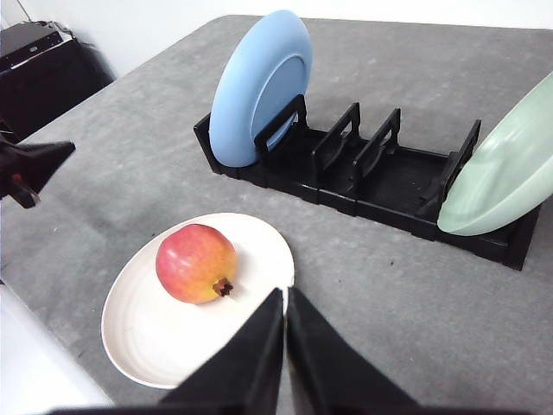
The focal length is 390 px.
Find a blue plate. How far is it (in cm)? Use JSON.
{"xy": [268, 69], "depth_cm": 42.2}
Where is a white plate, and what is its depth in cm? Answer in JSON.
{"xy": [158, 337], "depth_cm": 39.0}
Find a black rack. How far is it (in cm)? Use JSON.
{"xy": [384, 181], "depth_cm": 47.1}
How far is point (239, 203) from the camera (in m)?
0.511
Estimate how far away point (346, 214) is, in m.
0.456
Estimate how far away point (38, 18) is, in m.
1.743
